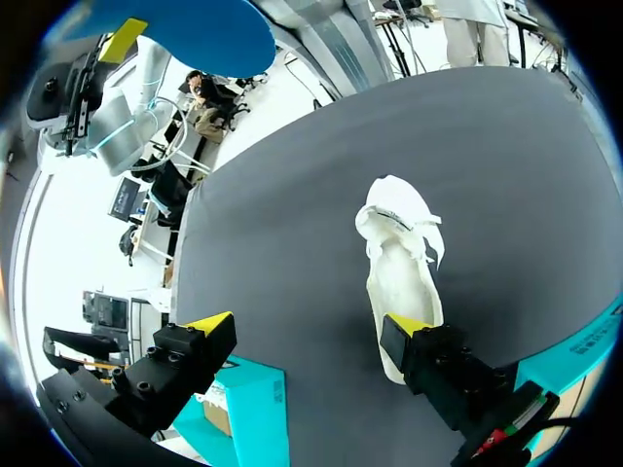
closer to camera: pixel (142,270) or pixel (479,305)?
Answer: pixel (479,305)
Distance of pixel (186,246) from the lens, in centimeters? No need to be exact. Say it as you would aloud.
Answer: seventy-three centimetres
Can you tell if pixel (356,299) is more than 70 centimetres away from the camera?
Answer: nope
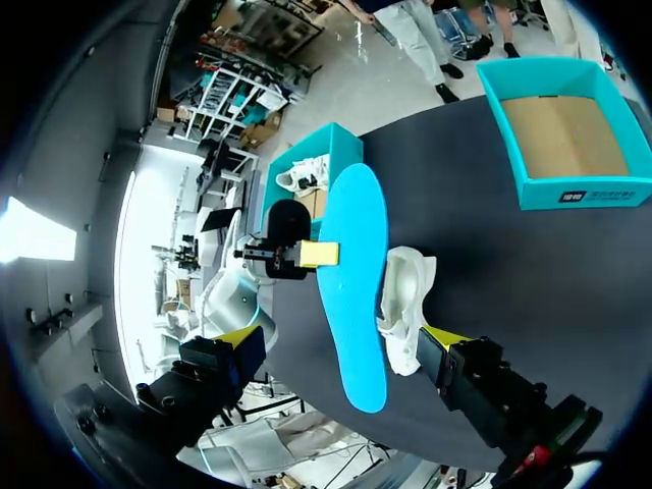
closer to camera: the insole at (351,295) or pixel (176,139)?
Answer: the insole at (351,295)
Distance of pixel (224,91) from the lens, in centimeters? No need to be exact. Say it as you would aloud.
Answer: two hundred twenty-four centimetres
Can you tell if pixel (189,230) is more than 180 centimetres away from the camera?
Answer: yep
